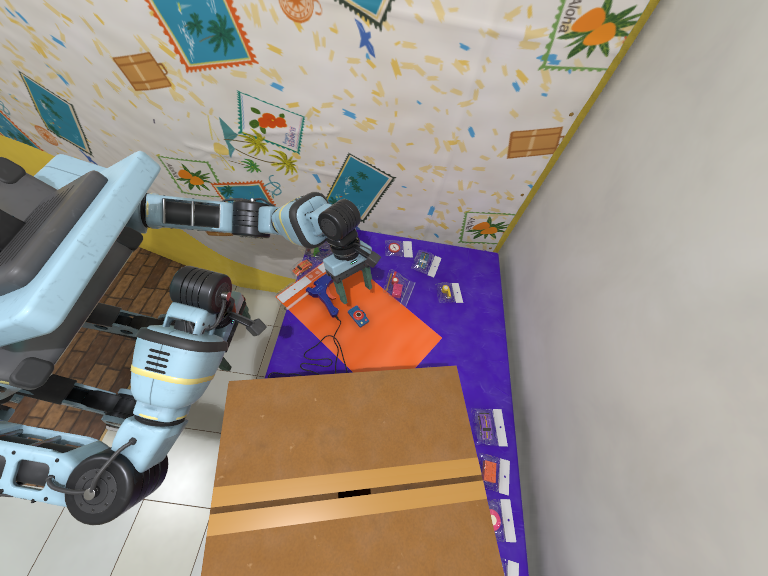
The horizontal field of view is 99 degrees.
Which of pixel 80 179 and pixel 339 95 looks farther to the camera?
pixel 339 95

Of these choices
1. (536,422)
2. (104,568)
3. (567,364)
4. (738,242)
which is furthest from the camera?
(104,568)

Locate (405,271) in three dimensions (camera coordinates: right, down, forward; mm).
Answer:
(67, -52, 1032)

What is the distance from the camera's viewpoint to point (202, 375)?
0.515 m

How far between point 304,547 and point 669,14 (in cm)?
102.3

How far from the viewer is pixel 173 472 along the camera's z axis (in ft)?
3.930

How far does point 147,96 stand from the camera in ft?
2.796

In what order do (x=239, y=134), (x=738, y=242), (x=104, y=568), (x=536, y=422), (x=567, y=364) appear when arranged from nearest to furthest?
(x=738, y=242), (x=567, y=364), (x=536, y=422), (x=239, y=134), (x=104, y=568)

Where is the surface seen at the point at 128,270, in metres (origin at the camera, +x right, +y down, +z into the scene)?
(-1.251, -0.086, 1.614)

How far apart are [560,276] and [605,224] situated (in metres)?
0.162

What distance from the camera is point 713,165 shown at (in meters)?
0.447

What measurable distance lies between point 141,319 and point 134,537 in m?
0.735

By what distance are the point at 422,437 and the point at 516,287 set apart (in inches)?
24.68

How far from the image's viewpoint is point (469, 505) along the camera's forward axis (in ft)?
1.609

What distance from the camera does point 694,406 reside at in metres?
0.420

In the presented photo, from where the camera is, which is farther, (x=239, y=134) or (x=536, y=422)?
(x=239, y=134)

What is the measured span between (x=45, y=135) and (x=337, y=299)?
1.217 metres

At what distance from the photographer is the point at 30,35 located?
2.709ft

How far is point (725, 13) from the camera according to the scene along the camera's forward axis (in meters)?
0.465

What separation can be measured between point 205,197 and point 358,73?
2.300ft

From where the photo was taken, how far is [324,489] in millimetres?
481

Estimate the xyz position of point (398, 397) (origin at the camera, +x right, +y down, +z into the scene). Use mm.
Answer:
(25, 187, 564)
